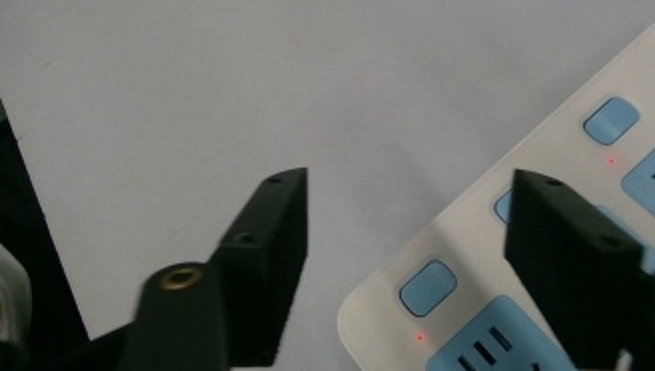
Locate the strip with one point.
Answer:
(642, 228)

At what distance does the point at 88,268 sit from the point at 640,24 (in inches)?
10.48

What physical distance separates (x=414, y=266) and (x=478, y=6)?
5.08 inches

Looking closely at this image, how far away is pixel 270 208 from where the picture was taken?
0.08m

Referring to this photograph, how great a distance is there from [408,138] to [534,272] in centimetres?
10.5

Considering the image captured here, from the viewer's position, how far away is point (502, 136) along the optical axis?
173 mm

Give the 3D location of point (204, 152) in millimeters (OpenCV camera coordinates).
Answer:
(-58, -16, 211)

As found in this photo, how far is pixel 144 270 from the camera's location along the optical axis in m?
0.20

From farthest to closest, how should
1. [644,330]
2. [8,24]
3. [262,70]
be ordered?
1. [8,24]
2. [262,70]
3. [644,330]

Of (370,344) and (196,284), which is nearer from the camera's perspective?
(196,284)

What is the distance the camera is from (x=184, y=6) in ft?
0.80

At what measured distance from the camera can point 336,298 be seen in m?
0.17

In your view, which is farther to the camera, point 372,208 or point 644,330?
point 372,208

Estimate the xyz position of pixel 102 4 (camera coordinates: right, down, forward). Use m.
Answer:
(-0.132, -0.107, 0.262)

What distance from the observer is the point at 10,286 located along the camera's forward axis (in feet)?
1.07

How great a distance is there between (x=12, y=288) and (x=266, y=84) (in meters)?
0.25

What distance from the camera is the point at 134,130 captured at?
22.7 centimetres

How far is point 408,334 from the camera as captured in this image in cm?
13.4
